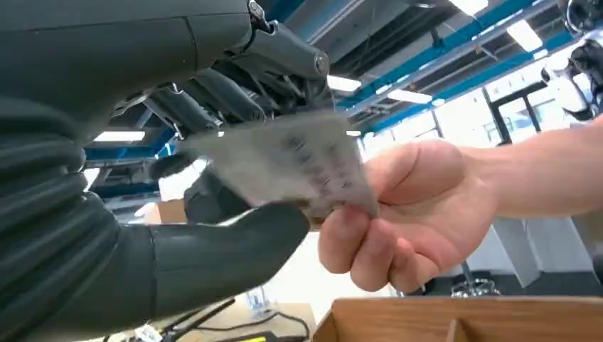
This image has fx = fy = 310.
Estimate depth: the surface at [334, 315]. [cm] 23 centimetres
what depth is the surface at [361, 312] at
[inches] 8 inches
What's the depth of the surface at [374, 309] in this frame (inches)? 8 inches
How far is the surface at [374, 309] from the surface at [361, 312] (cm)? 1 centimetre
